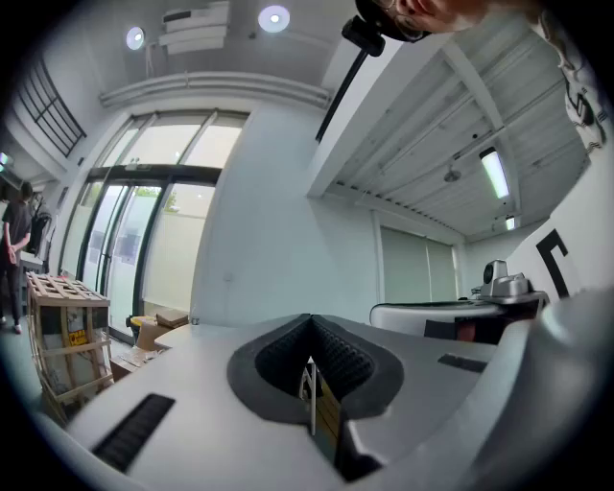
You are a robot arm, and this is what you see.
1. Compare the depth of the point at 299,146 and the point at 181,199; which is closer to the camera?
The point at 181,199.
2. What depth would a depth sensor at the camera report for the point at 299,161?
Approximately 1.98 meters.
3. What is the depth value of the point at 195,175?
Approximately 1.67 meters.
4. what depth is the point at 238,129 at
Approximately 2.19 meters.
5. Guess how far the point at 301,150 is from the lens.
Approximately 2.06 meters.
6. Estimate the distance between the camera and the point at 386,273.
Approximately 2.21 meters.
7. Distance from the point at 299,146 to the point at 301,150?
Approximately 0.09 meters.
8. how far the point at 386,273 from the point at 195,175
Approximately 3.33 meters.
